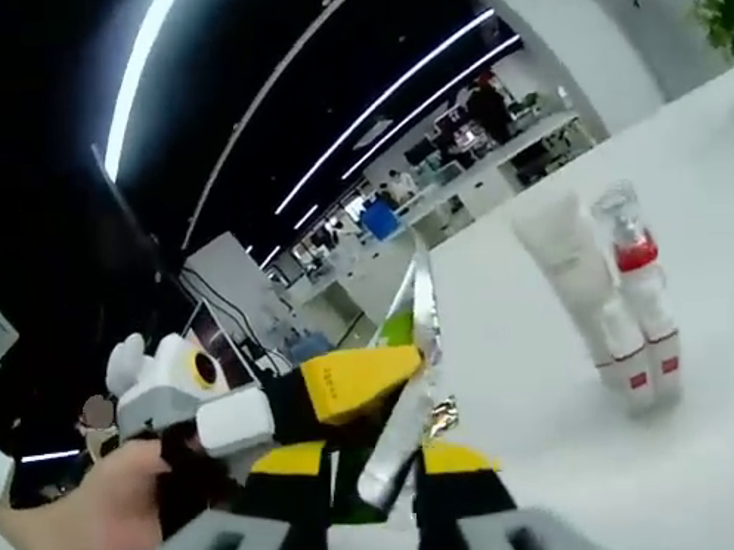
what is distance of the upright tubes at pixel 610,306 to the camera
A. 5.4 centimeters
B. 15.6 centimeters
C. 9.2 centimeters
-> B
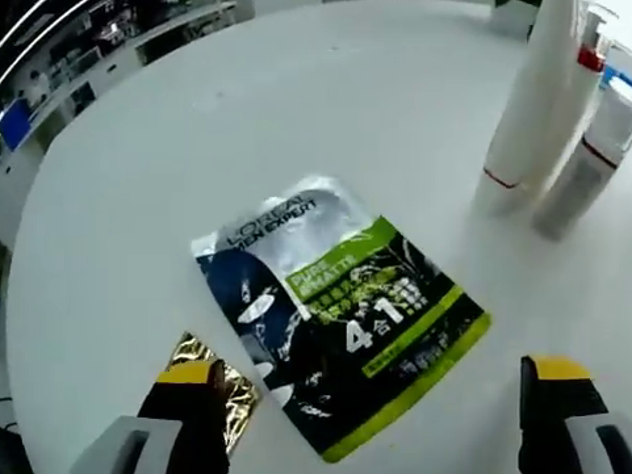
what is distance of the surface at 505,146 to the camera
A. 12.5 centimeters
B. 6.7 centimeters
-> A
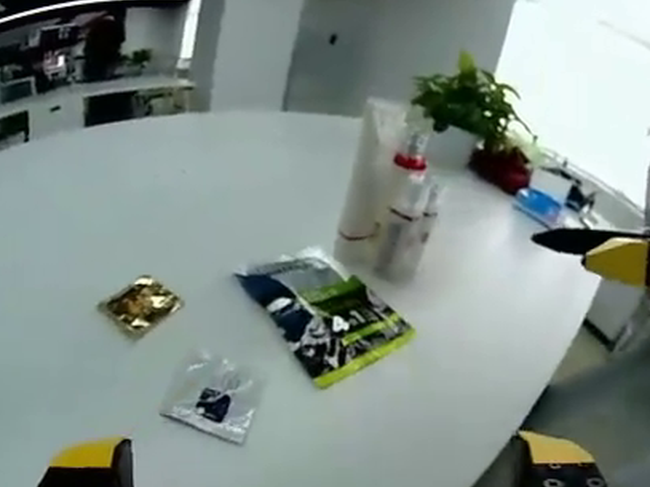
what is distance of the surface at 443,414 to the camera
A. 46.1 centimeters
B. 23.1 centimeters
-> B
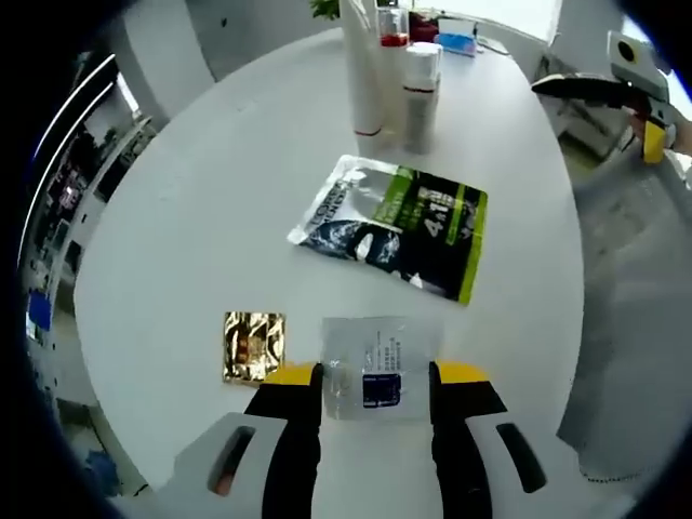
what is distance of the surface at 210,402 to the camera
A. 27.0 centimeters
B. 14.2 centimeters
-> B
